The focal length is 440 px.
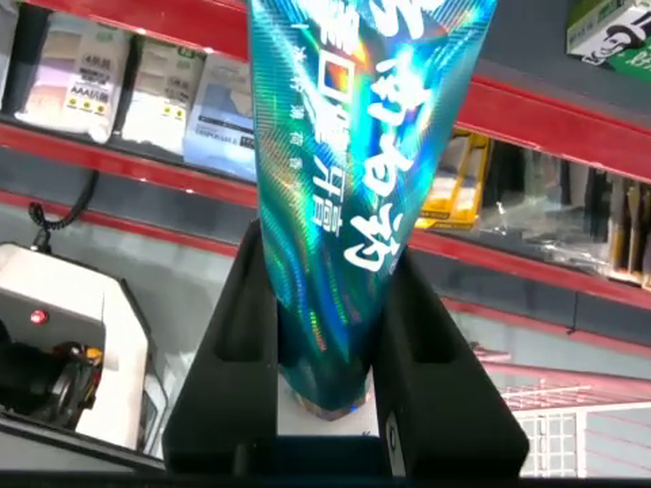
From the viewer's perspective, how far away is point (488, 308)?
123.2 centimetres

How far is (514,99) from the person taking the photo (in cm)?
32.3

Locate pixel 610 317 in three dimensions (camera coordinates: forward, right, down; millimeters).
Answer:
(1295, 781, 204)

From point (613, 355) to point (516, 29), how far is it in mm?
1312

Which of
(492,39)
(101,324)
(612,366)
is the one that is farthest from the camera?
(612,366)

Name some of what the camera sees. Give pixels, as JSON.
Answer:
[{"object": "teal-and-white toothpaste box", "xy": [372, 149]}]

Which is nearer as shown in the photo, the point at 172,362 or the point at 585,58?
the point at 585,58

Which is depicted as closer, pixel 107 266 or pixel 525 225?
pixel 525 225

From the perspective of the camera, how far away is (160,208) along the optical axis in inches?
41.46

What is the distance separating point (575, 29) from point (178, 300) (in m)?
1.033

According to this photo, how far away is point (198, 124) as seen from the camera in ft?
2.112

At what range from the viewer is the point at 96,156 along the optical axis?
2.192 ft

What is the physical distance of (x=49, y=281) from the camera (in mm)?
860

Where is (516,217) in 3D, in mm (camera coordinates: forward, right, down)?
(763, 312, -44)

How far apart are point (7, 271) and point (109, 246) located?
27.7cm

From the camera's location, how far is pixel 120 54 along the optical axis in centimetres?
64.0

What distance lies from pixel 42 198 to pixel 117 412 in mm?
520

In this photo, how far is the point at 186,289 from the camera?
1.141 metres
